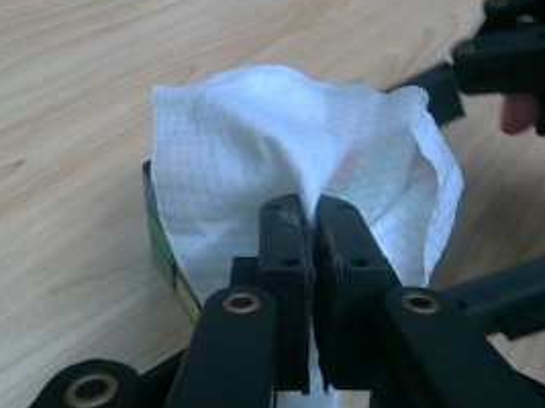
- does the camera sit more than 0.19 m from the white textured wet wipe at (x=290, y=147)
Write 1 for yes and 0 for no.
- 0
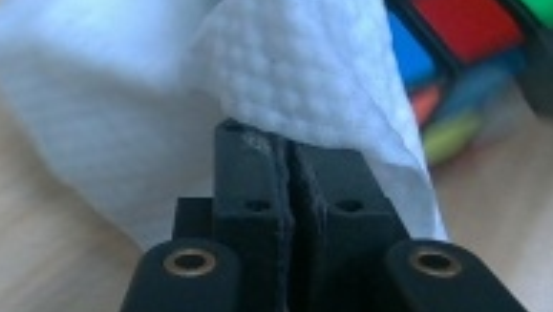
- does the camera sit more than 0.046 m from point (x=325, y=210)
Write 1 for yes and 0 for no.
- 1
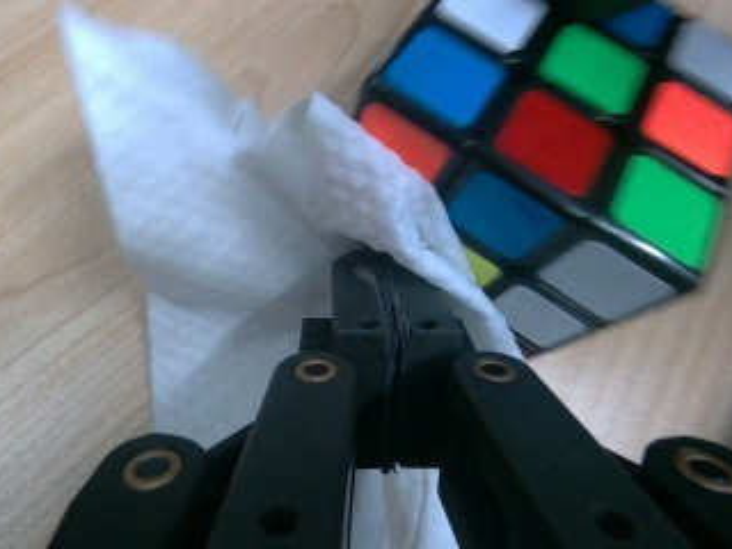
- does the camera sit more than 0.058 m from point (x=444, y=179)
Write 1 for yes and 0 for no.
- 1
